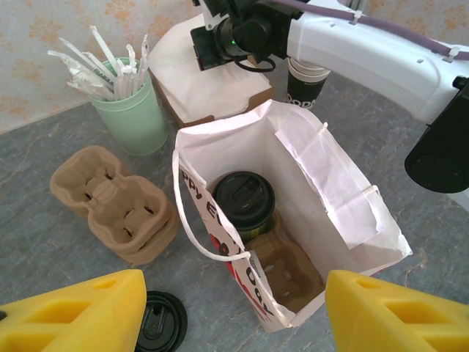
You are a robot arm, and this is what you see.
[request] How wide is the brown cardboard carrier at (129,213), for grasping purposes? (in mm) Roughly is fine.
[reply] The real width of the brown cardboard carrier at (129,213) is roughly 101 mm.
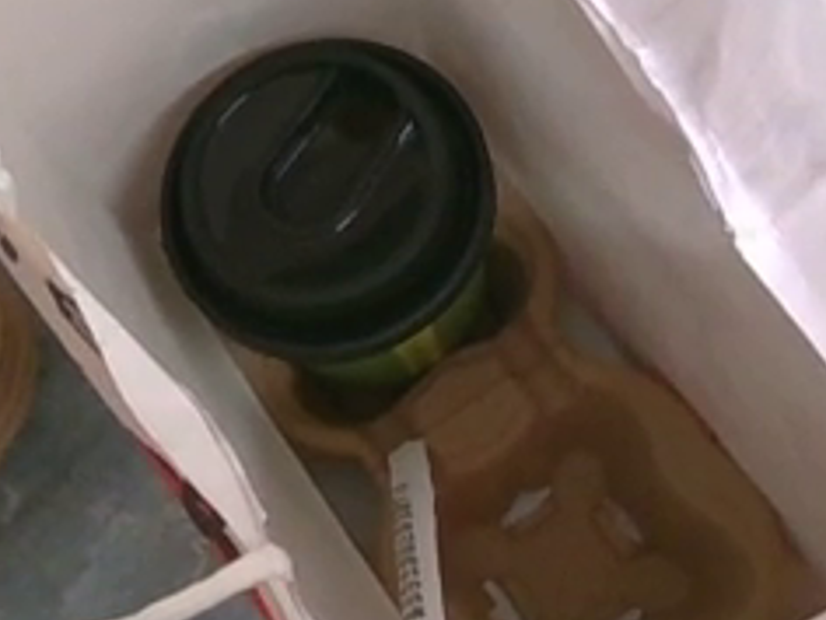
[request] How wide is the round black lid at (330,190), for grasping purposes? (in mm) Roughly is fine.
[reply] The real width of the round black lid at (330,190) is roughly 86 mm.
